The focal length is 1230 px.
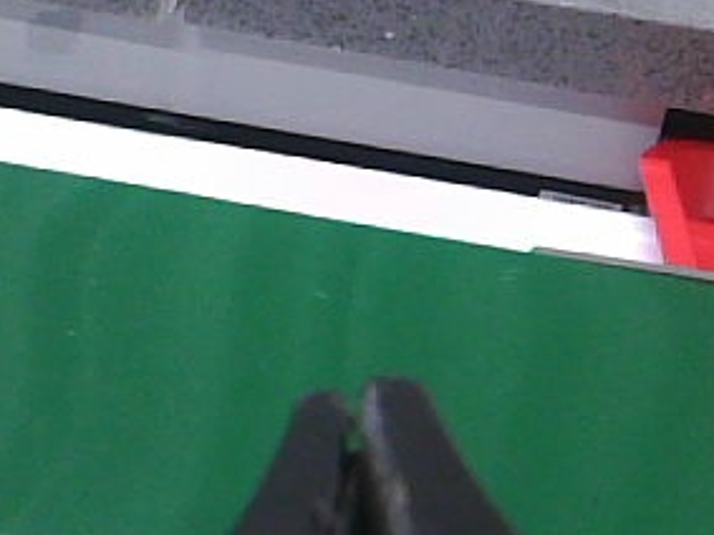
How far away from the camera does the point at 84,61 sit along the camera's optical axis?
556mm

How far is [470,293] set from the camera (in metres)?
0.348

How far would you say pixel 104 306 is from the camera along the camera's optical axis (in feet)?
1.055

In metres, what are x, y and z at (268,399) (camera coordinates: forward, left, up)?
(0.298, 0.021, -0.031)

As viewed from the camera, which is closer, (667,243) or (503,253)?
(503,253)

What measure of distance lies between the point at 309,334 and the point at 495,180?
25.2 cm

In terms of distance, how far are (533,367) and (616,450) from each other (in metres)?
0.034

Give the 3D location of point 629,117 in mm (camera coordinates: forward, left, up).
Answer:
(529, -118, 65)

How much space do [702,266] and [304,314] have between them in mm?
240

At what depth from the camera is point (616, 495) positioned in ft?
0.938

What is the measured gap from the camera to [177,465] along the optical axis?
0.276 meters

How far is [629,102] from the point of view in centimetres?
52.3

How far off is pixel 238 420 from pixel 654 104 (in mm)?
297

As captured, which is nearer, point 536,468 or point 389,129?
point 536,468

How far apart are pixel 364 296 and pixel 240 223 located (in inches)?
1.88

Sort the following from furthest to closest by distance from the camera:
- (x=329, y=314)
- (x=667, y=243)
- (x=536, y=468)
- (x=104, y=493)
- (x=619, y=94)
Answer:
(x=619, y=94) > (x=667, y=243) > (x=329, y=314) > (x=536, y=468) > (x=104, y=493)

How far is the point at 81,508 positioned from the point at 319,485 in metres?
0.176

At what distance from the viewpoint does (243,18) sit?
0.520 metres

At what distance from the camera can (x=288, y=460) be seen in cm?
10.1

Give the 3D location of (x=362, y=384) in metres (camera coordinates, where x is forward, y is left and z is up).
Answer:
(0.307, -0.001, -0.029)

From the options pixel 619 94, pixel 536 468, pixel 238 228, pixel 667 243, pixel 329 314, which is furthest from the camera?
pixel 619 94

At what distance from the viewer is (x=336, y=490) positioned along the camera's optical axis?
96 mm
